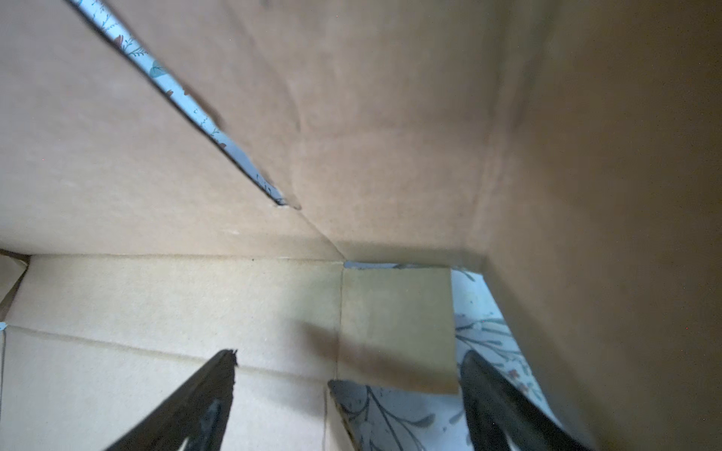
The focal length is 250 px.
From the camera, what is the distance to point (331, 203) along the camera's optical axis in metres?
0.081

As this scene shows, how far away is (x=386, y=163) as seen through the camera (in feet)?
0.200

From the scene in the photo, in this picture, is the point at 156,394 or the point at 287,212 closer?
the point at 287,212

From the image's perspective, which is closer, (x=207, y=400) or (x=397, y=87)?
(x=397, y=87)

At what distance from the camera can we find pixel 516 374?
110 mm

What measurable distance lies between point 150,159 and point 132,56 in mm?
30

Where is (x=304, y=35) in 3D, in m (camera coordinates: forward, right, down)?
(0.038, -0.007, -0.026)

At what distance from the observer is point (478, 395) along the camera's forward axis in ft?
0.269

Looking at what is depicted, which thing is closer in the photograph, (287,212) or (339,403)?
(287,212)

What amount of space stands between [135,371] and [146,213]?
0.114 metres

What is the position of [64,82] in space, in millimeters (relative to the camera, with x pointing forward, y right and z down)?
(49, -55, -25)

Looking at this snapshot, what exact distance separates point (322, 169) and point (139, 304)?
168mm

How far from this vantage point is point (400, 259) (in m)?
0.121

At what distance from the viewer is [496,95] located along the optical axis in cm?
4.4

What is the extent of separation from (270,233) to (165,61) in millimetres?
74

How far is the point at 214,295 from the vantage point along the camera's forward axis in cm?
14.8

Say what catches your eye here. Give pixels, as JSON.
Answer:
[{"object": "raised wall", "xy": [586, 195]}]

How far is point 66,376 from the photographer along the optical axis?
0.166m
